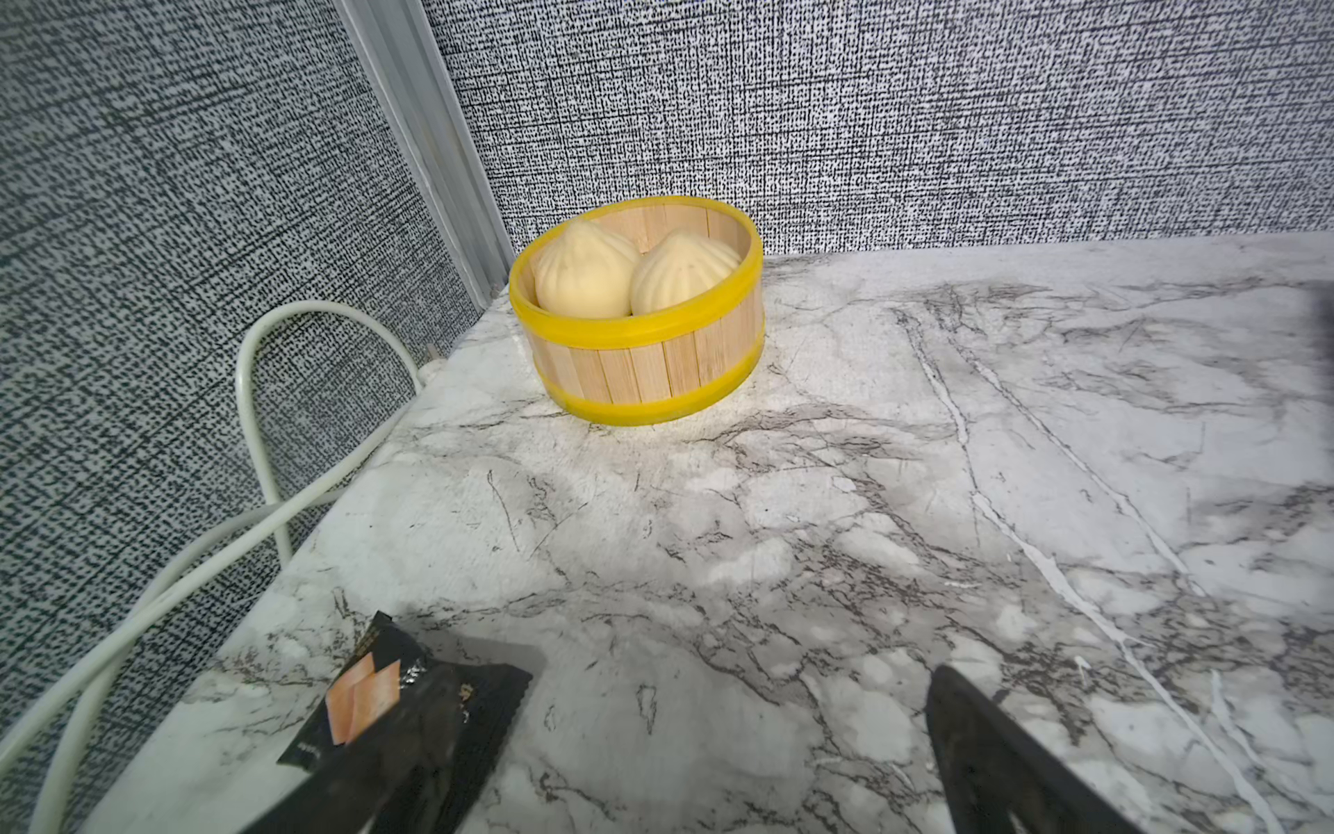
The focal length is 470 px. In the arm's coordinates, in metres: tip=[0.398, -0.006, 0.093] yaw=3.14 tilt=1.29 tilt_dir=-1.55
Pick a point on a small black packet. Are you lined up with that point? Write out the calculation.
Small black packet: pixel (367, 694)
Spot straight below the gripper: (709, 790)
Error right in the image ≈ -0.123 m
Error up in the image ≈ 0.027 m
Image right, in the arm's axes = (cos(yaw), sin(yaw)) = (cos(3.14), sin(3.14)) = (-1.000, 0.002)
Image up, in the arm's axes = (-sin(yaw), cos(yaw)) = (-0.002, -1.000)
Move = error right × image right + error up × image up = -0.123 × (-1.000, 0.002) + 0.027 × (-0.002, -1.000) = (0.123, -0.027) m
New position = tip + move = (0.398, -0.006) + (0.123, -0.027) = (0.521, -0.033) m
Distance to move = √(0.123² + (-0.027)²) = 0.126 m
Lined up (within 0.02 m)? 0.126 ≥ 0.02, so no
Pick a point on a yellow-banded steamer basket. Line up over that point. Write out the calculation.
Yellow-banded steamer basket: pixel (633, 362)
Spot straight below the gripper: (709, 790)
Error right in the image ≈ -0.029 m
Error up in the image ≈ 0.169 m
Image right, in the arm's axes = (cos(yaw), sin(yaw)) = (cos(3.14), sin(3.14)) = (-1.000, 0.002)
Image up, in the arm's axes = (-sin(yaw), cos(yaw)) = (-0.002, -1.000)
Move = error right × image right + error up × image up = -0.029 × (-1.000, 0.002) + 0.169 × (-0.002, -1.000) = (0.029, -0.169) m
New position = tip + move = (0.398, -0.006) + (0.029, -0.169) = (0.427, -0.175) m
Distance to move = √(0.029² + (-0.169)²) = 0.171 m
Lined up before the move (within 0.02 m)? 0.171 ≥ 0.02, so no
